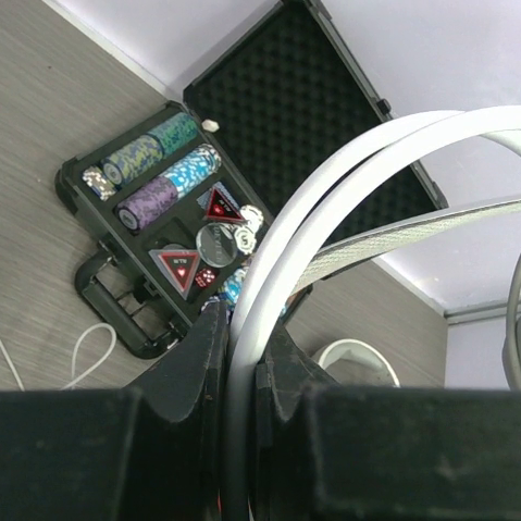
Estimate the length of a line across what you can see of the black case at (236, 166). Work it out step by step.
True span ≈ 40.5 cm
Edge pixels: (76, 285), (363, 73)
Apparent span = √((363 − 76)² + (285 − 73)²) = 357 px
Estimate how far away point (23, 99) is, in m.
0.555
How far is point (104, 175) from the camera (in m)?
0.556
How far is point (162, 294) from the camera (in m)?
0.545
